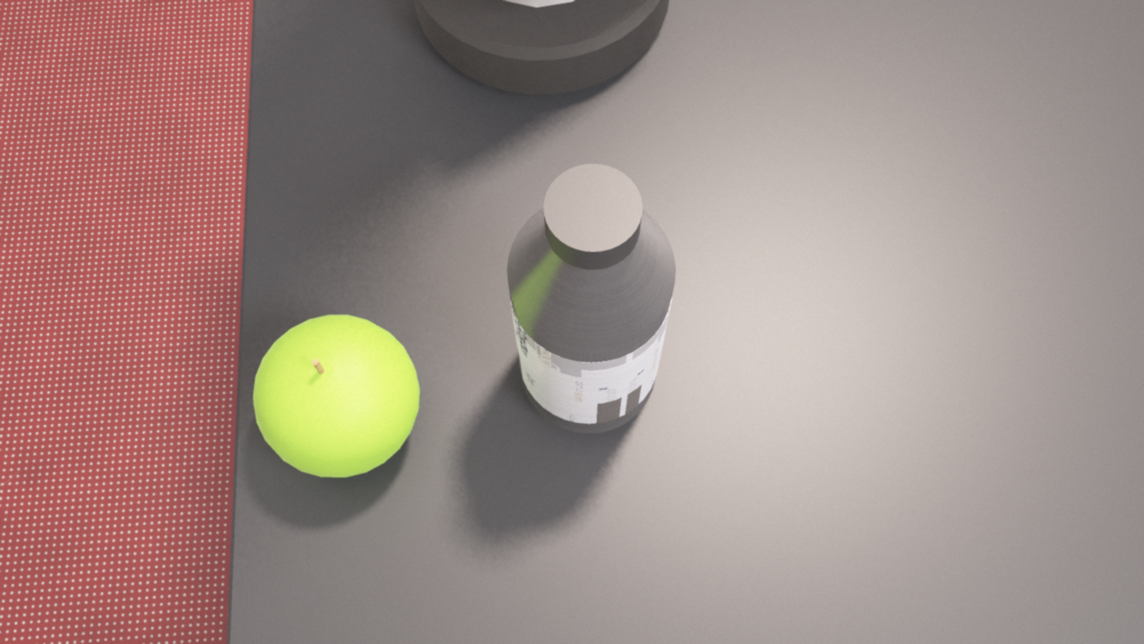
1. Is the separation between the point at 581,353 and the camera under 67 centimeters? True or false?
True.
2. The point at 594,421 farther than the bottle seen at 590,300 by?
Around 9.1 centimeters, I think.
3. Tell me the distance between the point at 452,17 and the bottle seen at 590,300.
I get 20.3 centimeters.
4. depth from camera for the point at 647,377
The depth is 42.2 centimeters.
5. Say the depth of the point at 1112,617.
Its depth is about 42.9 centimeters.
6. Estimate the distance from the camera to the point at 452,17.
49.4 centimeters, roughly.
7. How far apart are the point at 594,421 and the point at 647,377 in real space, point to point?
That's roughly 3.3 centimeters.
